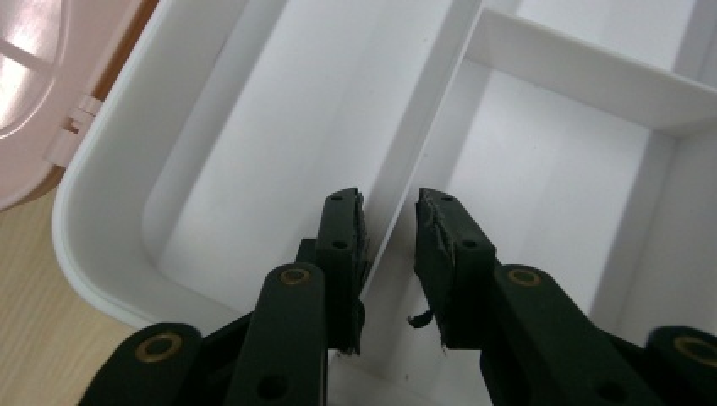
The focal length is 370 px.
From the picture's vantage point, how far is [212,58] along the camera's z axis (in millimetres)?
122

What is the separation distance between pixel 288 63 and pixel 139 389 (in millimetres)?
105

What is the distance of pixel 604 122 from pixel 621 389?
0.341 ft

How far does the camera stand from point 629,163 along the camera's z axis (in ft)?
0.392

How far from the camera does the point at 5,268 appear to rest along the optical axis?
0.723ft

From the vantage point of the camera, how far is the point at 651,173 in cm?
11.9

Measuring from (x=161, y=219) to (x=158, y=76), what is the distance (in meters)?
0.044

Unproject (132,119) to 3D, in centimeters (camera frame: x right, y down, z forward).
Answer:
(-6.2, -2.3, 10.1)

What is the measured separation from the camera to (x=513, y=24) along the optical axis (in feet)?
0.335

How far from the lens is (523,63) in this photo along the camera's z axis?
0.378 feet

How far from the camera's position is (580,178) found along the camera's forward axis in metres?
0.119

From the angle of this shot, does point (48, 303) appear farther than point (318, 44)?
Yes

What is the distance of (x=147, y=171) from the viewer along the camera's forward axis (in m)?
0.113

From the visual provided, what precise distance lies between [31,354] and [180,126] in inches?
7.81

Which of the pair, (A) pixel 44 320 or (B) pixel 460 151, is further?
(A) pixel 44 320

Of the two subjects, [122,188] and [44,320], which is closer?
[122,188]

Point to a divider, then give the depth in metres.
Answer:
[423,127], 0.120 metres

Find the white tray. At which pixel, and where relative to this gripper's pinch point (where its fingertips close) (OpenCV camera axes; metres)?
(103, 210), offset (-0.080, -0.005, -0.013)

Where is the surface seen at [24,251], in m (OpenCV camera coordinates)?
(-0.203, 0.029, 0.222)
